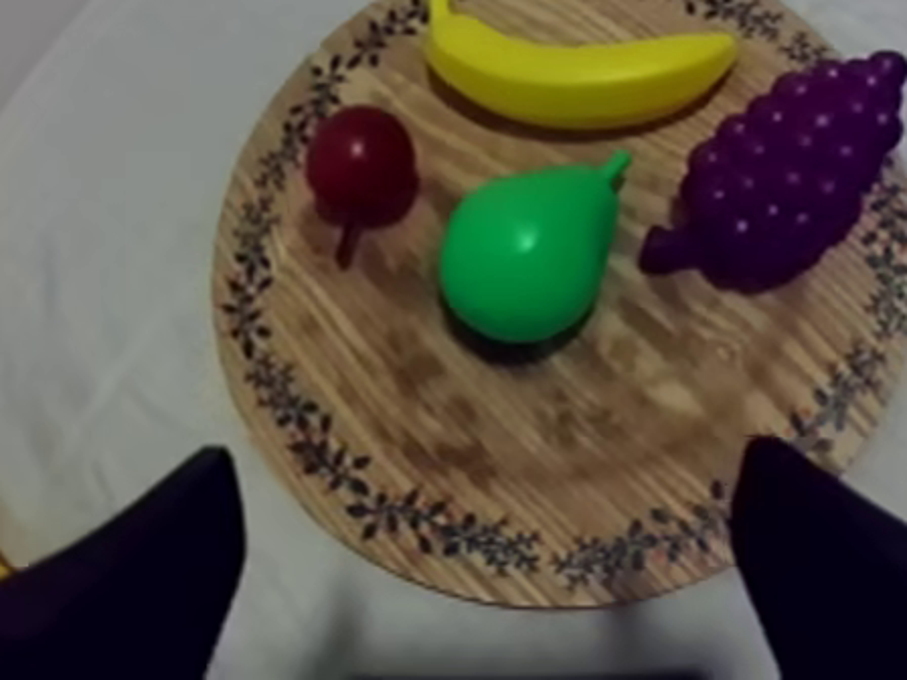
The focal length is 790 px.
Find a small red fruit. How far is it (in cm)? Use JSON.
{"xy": [363, 158], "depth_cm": 33.4}
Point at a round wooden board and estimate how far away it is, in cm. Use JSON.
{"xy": [610, 426], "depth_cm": 32.1}
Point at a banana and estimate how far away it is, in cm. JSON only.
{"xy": [580, 77], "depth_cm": 33.3}
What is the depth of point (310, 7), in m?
0.433
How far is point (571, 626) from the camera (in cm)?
30.0
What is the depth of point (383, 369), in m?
0.346
